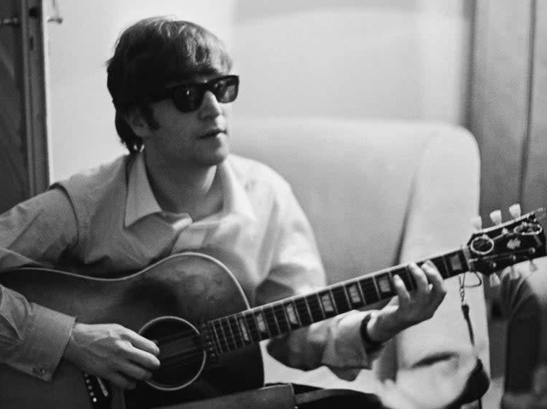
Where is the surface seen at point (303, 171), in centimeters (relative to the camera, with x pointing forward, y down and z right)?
(233, -8, 7)

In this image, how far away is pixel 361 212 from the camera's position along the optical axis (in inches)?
90.1

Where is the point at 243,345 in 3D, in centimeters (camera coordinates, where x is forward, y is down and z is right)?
(190, 26, -6)

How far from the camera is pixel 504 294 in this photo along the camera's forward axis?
2.12 metres

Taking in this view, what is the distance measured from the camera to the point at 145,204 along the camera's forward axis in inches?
79.2

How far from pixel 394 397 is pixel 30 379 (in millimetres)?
681

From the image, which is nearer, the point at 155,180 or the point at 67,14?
the point at 155,180

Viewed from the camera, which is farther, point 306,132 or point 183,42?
point 306,132

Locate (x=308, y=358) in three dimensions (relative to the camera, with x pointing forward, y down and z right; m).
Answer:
(2.05, 0.31, 0.07)

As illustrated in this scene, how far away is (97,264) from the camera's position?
2.01m

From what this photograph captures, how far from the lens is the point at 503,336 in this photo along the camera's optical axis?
2.95 metres

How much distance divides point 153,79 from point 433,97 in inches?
40.9

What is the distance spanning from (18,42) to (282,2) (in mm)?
675

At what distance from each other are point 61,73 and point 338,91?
2.36 feet

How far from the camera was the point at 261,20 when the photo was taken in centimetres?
264

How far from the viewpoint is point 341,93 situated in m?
2.71

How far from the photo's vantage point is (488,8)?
2619 mm

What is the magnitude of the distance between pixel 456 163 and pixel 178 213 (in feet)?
2.09

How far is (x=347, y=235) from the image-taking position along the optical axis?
2287 millimetres

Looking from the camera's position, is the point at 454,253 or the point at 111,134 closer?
the point at 454,253

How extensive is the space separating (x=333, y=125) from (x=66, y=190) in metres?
0.69
